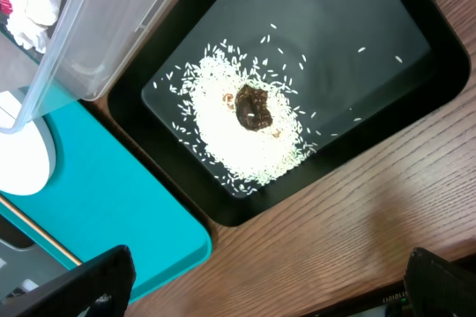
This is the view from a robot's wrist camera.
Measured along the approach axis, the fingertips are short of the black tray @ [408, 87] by 17.3 centimetres.
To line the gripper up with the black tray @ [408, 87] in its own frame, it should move 11.8 centimetres to the right and 2.5 centimetres up.
